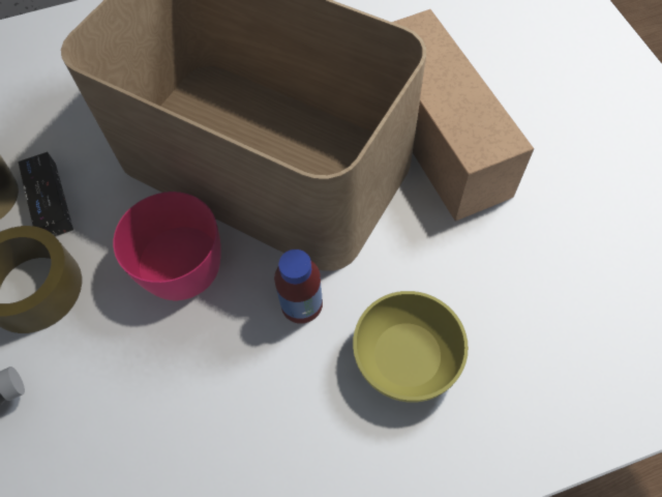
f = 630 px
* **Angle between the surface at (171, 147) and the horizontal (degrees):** 90 degrees
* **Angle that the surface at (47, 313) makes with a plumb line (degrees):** 0 degrees
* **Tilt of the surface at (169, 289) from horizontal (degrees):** 85 degrees
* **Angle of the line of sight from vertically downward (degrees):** 28 degrees
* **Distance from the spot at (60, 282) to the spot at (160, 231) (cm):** 12.0 centimeters
